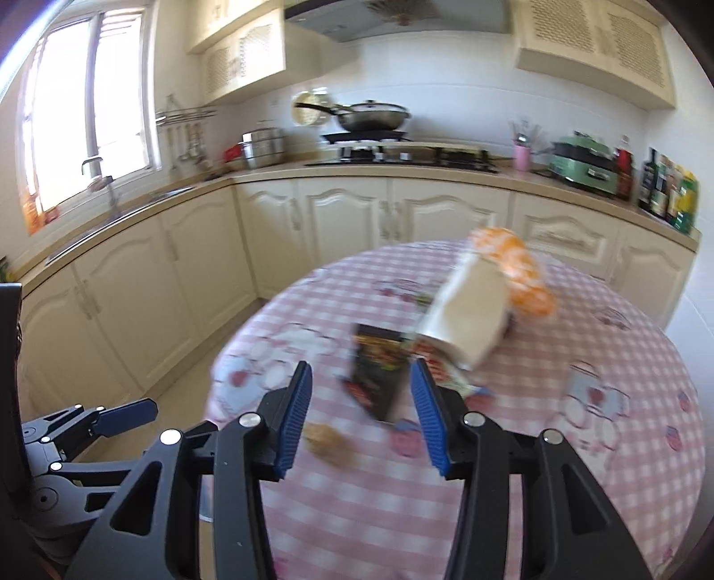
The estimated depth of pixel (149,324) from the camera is 36 in.
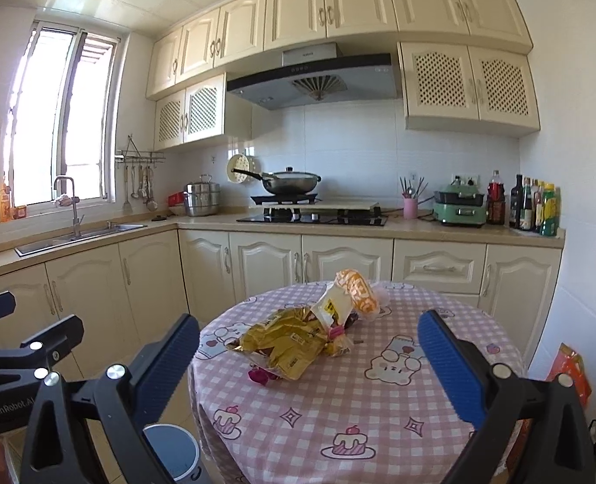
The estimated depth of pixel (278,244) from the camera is 50 in.
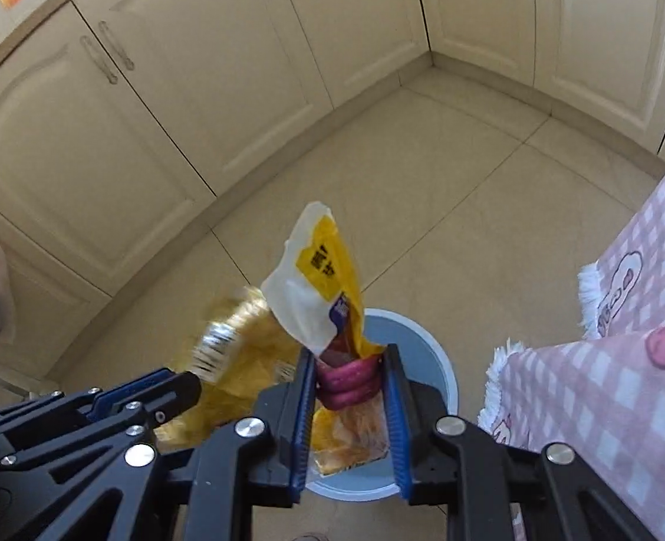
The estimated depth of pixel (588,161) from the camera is 30 in.
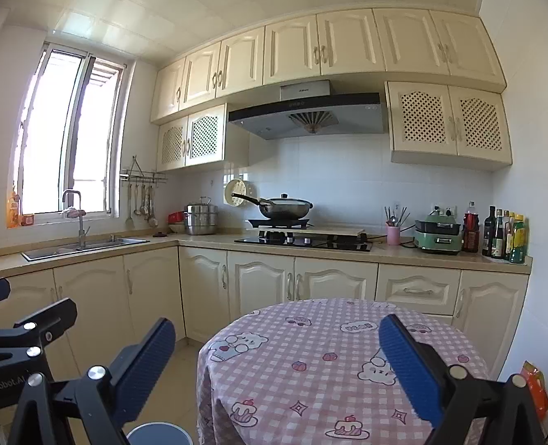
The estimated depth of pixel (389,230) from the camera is 56 in.
